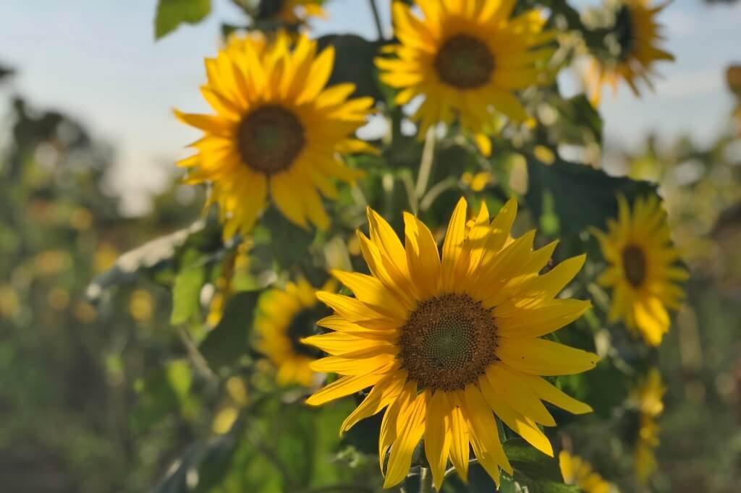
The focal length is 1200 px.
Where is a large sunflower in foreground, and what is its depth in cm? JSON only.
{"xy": [451, 340], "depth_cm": 60.4}
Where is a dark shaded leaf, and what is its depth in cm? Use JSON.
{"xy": [578, 193], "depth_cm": 78.3}
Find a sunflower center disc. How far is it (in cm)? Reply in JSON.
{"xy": [448, 342], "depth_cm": 60.2}
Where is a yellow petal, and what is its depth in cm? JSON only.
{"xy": [544, 357], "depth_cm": 58.4}
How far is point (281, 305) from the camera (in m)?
0.999
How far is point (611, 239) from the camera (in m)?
0.787
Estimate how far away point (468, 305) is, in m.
0.603
